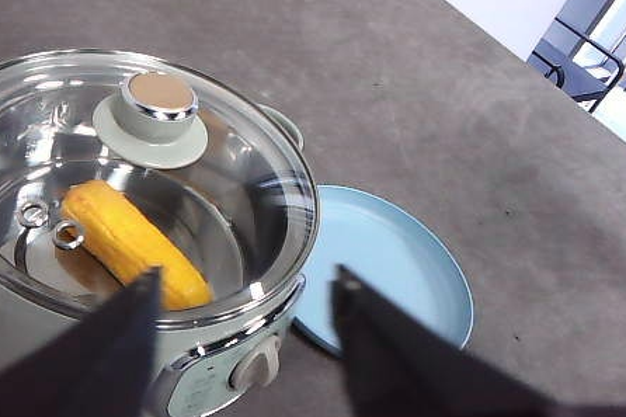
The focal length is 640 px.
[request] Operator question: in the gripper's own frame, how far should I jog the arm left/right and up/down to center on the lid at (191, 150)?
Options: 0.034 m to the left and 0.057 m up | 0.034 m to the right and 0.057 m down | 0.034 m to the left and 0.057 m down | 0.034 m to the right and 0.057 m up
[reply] 0.034 m to the left and 0.057 m down
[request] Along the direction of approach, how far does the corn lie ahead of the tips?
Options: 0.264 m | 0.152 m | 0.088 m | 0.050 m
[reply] 0.264 m
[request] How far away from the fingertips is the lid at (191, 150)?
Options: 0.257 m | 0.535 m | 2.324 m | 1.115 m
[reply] 0.257 m
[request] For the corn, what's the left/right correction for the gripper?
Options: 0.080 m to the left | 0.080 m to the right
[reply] 0.080 m to the left
